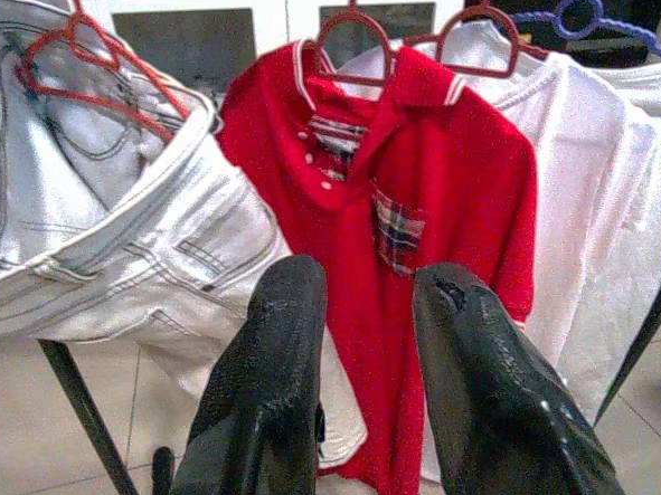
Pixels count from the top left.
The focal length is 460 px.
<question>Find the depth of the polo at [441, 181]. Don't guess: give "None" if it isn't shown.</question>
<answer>410 millimetres</answer>
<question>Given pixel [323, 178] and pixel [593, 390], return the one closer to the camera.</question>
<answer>pixel [323, 178]</answer>
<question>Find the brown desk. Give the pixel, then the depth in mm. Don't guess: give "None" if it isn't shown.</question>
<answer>None</answer>
